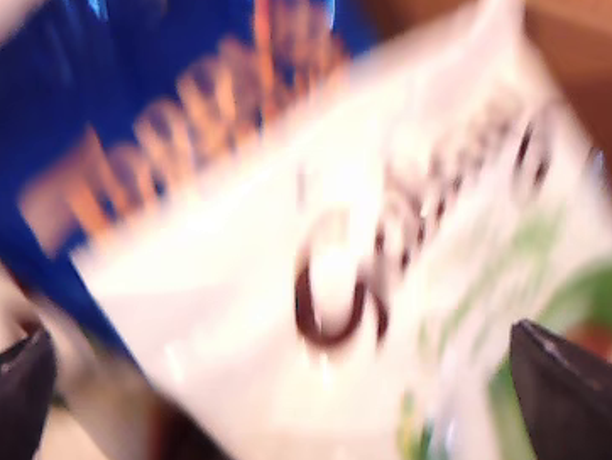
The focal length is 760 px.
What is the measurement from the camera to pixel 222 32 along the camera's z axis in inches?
6.46

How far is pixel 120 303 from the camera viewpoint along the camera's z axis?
0.14m

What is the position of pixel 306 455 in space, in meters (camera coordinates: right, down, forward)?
(0.000, 0.042, 0.145)

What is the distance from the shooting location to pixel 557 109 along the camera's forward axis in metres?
0.17

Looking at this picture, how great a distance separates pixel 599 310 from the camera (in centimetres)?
16.8

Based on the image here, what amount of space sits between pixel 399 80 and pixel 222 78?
38mm

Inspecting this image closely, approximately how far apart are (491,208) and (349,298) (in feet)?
0.12

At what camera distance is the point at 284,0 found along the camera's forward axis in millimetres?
166

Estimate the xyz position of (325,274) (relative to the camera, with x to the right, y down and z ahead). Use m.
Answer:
(0.004, 0.008, 0.147)

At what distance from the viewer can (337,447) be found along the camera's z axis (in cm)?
14.6

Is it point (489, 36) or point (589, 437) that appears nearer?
point (589, 437)

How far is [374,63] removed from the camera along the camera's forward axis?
6.70 inches

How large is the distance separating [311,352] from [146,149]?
0.05m

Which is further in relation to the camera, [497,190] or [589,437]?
[497,190]

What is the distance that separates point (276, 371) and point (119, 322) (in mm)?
31

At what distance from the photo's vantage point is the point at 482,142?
0.544 feet

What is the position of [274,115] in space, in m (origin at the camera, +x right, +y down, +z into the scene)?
(-0.007, -0.024, 0.159)

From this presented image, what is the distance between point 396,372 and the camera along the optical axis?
14.9 cm

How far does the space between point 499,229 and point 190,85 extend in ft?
0.23

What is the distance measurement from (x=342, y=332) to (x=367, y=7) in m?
0.14
